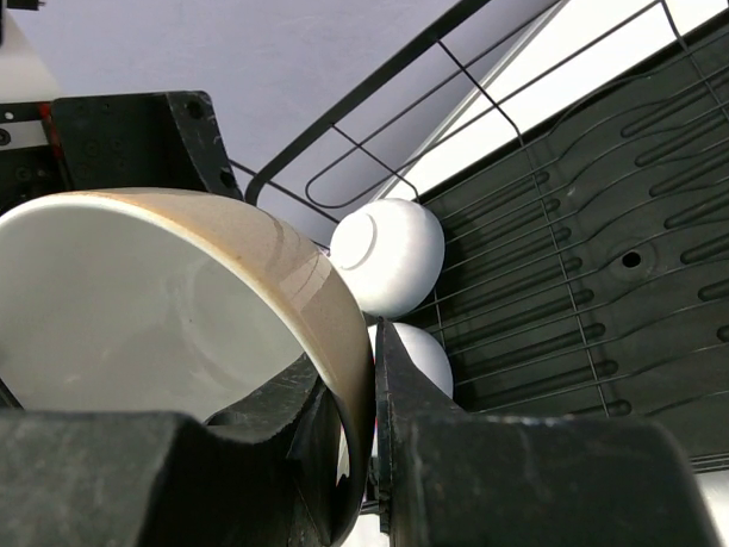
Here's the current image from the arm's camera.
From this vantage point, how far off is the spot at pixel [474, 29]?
approximately 21.6 in

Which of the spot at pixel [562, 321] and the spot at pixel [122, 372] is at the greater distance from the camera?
the spot at pixel [562, 321]

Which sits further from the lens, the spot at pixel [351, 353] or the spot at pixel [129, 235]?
the spot at pixel [129, 235]

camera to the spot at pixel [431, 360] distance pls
approximately 14.9 in

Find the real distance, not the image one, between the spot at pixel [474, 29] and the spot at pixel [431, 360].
approximately 16.0 in

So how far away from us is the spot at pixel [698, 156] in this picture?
approximately 13.2 in

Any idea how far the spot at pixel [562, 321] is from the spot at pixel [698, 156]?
approximately 6.2 in

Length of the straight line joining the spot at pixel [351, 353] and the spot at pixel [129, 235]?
approximately 3.0 in

